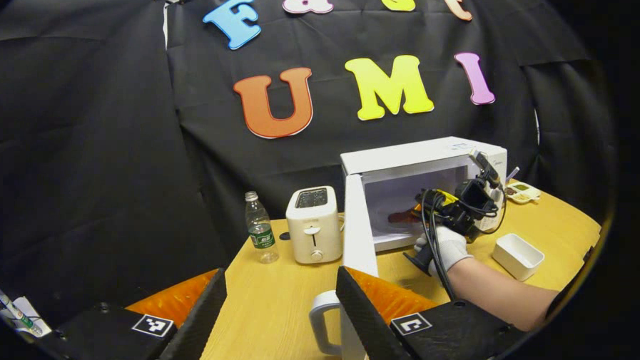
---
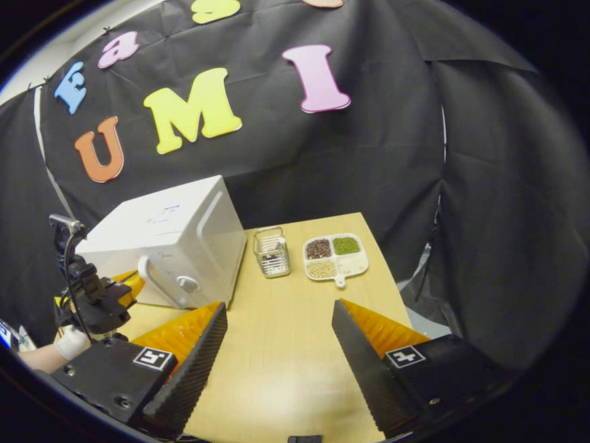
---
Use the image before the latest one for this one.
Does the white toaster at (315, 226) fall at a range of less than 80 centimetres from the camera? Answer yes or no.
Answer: yes
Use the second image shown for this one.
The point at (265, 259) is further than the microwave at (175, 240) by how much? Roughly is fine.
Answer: approx. 21 centimetres
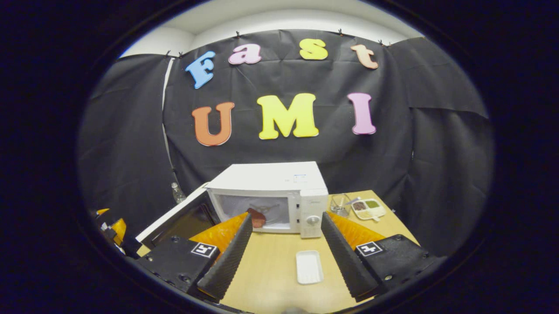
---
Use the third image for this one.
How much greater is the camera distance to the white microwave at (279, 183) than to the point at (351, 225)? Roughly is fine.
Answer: approx. 35 centimetres
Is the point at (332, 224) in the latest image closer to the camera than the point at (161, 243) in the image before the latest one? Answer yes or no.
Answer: yes
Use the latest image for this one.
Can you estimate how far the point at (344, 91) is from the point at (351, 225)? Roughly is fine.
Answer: approx. 89 centimetres
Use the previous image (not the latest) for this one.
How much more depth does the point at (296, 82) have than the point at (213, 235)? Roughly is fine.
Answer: approx. 10 centimetres
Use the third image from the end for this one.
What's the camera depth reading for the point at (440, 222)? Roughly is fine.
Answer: approx. 32 centimetres
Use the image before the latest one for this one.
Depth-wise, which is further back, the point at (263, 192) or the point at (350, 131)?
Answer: the point at (263, 192)
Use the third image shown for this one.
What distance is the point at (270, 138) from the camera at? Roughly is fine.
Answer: approx. 86 centimetres
